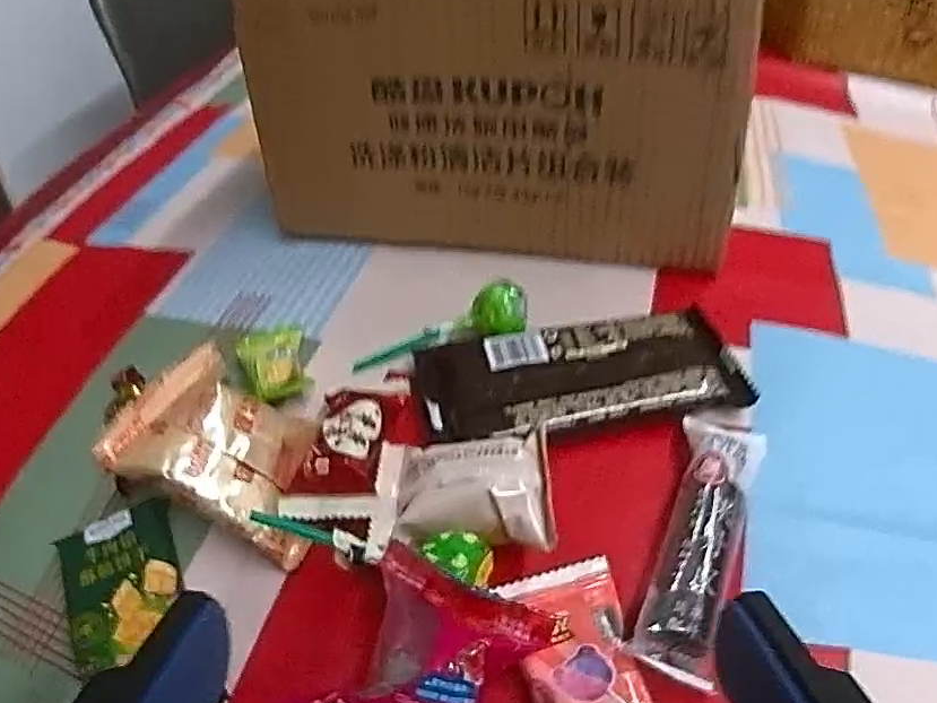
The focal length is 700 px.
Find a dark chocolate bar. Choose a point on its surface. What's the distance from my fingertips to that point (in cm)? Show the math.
Where the fingertips would meet: pixel (478, 593), depth ≈ 12.9 cm
Dark chocolate bar: pixel (577, 375), depth ≈ 26.5 cm
Ahead = object depth − fingertip depth = 26.5 − 12.9 = 13.6 cm
Right of the fingertips ≈ 3.9 cm
Down from the fingertips ≈ -4.6 cm
Straight-line distance = √(ahead² + right² + down²) = √(13.6² + 3.9² + (-4.6)²) = 14.9 cm
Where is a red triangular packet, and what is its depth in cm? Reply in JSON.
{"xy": [418, 697], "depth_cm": 17.1}
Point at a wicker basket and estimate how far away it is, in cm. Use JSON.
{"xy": [882, 14], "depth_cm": 48.7}
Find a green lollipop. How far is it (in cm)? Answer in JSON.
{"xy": [497, 307], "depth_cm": 28.6}
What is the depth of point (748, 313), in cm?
30.6
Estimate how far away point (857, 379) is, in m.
0.274
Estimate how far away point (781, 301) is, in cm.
31.1
